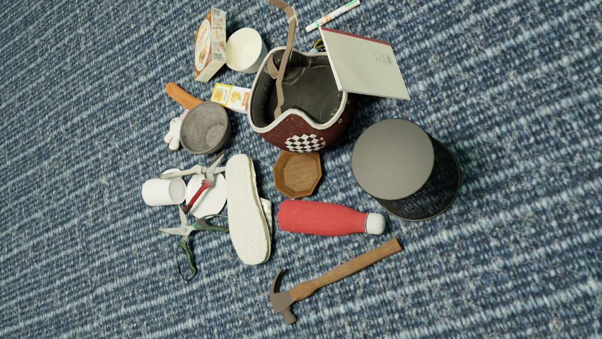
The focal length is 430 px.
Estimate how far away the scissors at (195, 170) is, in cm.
110.7
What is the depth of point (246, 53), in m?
1.097
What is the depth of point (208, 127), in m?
1.095
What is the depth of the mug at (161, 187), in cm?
117.2
